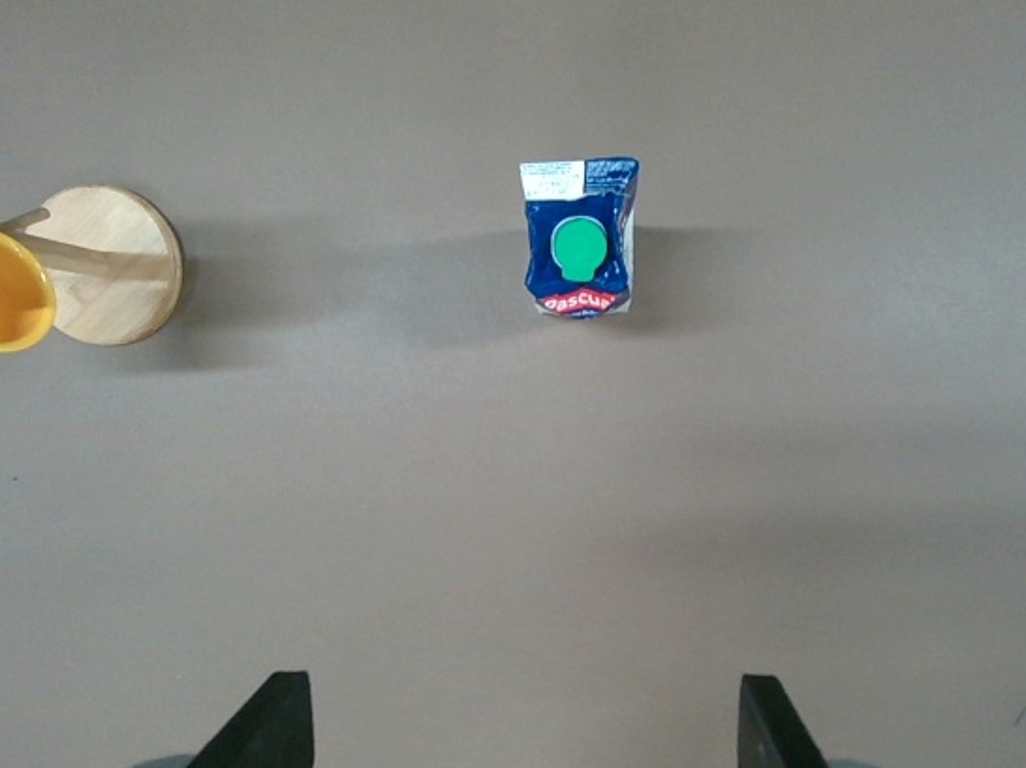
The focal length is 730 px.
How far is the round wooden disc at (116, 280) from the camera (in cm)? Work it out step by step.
True size: about 12.8 cm
Endpoints: (88, 187), (134, 340)
Apparent size = sqrt((134 - 88)^2 + (340 - 187)^2) = 160 px
Depth = focal length * true size / apparent size = 730 * 12.8 / 160 = 58.4 cm
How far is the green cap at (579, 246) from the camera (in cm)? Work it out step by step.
True size: about 3.7 cm
Endpoints: (579, 216), (579, 282)
Apparent size = 282 - 216 = 66 px
Depth = focal length * true size / apparent size = 730 * 3.7 / 66 = 40.9 cm
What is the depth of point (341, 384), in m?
0.622
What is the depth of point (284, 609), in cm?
64.6
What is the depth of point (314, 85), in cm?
59.4
